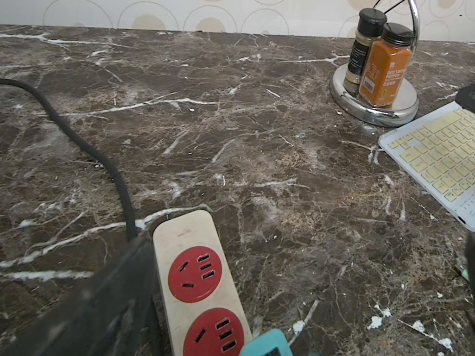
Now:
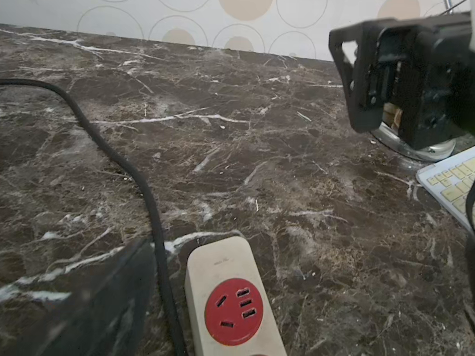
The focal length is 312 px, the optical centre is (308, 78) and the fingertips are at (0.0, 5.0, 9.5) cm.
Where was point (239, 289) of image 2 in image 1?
[200, 255]
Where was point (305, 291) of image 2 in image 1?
[266, 252]
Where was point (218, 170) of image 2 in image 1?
[187, 151]
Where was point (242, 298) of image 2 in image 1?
[202, 263]
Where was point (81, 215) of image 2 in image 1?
[55, 202]
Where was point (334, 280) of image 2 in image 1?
[293, 241]
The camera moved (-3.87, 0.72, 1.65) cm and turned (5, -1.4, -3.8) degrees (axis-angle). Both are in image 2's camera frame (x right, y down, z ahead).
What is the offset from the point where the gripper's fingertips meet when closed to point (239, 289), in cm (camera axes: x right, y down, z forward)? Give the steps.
Same point in image 1: (200, 255)
Lens distortion: small
Without the rotation = (200, 255) rotated by (-5, 1.4, 3.8) degrees = (190, 283)
Disparity in x = 190 - 239 = -49 px
Pixels from centre = 190 - 308 = -118 px
Depth = (focal length * move right - pixels from centre * move ahead) / disparity = (312 * (-3.87) - (-118) * 1.65) / (-49) = (-1207.44 - (-194.7)) / (-49) = -1012.74 / (-49) = 20.7 cm
Right of the camera ~ -4.6 cm
Down from the camera ~ 13.1 cm
From the fingertips = (right, down, depth) - fingertips = (-4.6, 13.1, 20.7) - (0.0, 5.0, 9.5) = (-4.6, 8.1, 11.2) cm
Would closing now pinch that exact spot? no
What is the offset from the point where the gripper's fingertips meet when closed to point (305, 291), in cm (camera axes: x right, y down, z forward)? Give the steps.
Same point in image 1: (266, 252)
Lens distortion: small
Without the rotation = (266, 252) rotated by (-5, 1.4, 3.8) degrees = (259, 286)
Disparity in x = 259 - 305 = -46 px
Pixels from centre = 259 - 308 = -49 px
Depth = (focal length * move right - pixels from centre * move ahead) / disparity = (312 * (-3.87) - (-49) * 1.65) / (-46) = (-1207.44 - (-80.85)) / (-46) = -1126.59 / (-46) = 24.5 cm
Right of the camera ~ -0.3 cm
Down from the camera ~ 15.7 cm
From the fingertips = (right, down, depth) - fingertips = (-0.3, 15.7, 24.5) - (0.0, 5.0, 9.5) = (-0.3, 10.7, 15.0) cm
Would closing now pinch that exact spot? no
